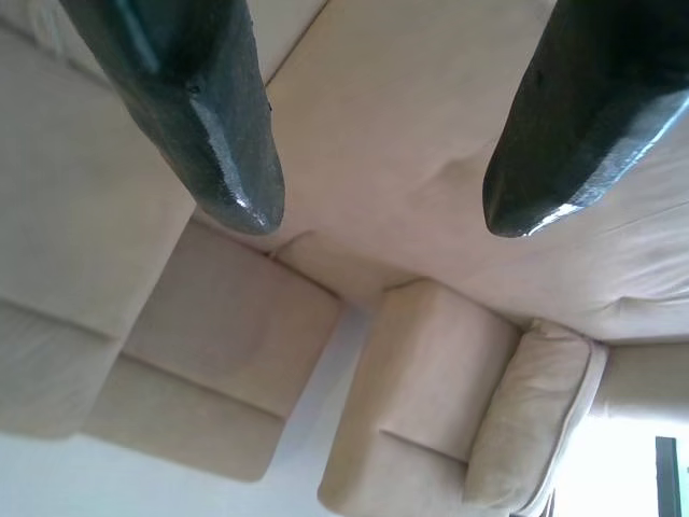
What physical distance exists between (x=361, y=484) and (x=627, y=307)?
0.670 metres

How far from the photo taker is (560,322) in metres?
1.045

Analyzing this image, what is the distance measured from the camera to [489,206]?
9.9cm

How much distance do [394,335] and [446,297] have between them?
0.187m

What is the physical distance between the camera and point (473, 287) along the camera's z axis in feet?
3.426

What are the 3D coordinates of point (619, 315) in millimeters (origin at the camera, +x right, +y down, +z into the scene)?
(600, 134, 948)

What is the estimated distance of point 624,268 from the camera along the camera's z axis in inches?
33.84

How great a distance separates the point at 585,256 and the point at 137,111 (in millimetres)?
958

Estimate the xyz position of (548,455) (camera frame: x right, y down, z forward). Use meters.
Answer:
(0.417, 0.412, 0.889)

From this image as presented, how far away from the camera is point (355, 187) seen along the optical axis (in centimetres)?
88.7

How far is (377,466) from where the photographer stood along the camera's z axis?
0.875m

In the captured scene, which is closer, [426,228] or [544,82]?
[544,82]

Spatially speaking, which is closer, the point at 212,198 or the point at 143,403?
the point at 212,198

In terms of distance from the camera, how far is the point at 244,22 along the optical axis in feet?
0.215

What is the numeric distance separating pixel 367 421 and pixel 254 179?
88.0 cm

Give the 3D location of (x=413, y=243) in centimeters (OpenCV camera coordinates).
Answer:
(15.6, -2.2, 98.9)

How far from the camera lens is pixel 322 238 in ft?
3.416

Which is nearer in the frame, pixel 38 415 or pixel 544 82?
pixel 544 82

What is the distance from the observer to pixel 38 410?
833 millimetres

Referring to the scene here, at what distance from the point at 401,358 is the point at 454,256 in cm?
25.4

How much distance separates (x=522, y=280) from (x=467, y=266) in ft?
0.402
